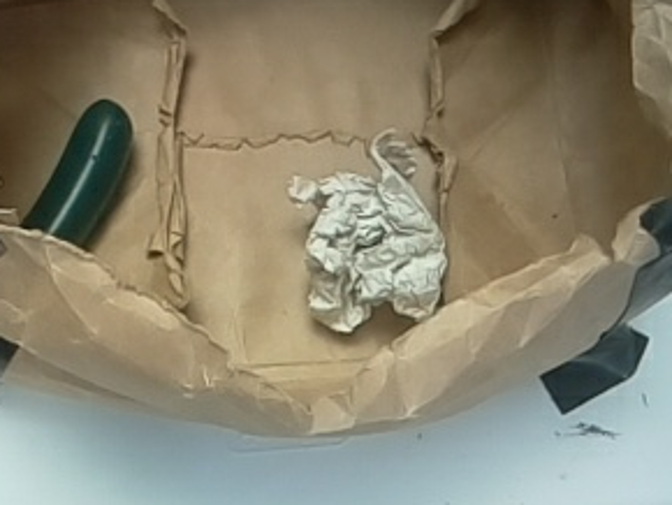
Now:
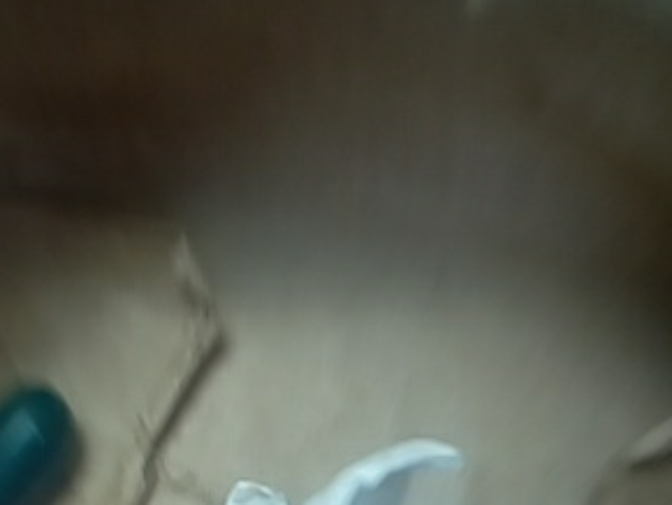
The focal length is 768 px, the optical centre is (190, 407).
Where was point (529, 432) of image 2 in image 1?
[379, 48]
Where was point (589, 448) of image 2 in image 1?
[414, 47]
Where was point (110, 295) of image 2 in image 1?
[109, 47]
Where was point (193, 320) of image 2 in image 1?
[173, 44]
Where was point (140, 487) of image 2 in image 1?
[176, 148]
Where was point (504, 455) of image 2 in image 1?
[370, 65]
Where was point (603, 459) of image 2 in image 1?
[423, 50]
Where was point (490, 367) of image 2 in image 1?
[346, 19]
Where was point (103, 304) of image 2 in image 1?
[107, 54]
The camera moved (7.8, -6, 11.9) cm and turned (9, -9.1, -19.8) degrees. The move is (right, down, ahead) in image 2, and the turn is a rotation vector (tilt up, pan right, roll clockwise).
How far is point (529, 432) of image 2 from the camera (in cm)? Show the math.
Match in image 1: (379, 48)
Lens distortion: too large to triangulate
Depth by eye ≈ 17.6 cm
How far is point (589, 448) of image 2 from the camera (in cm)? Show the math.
Match in image 1: (414, 47)
Lens distortion: too large to triangulate
Depth by eye ≈ 17.3 cm
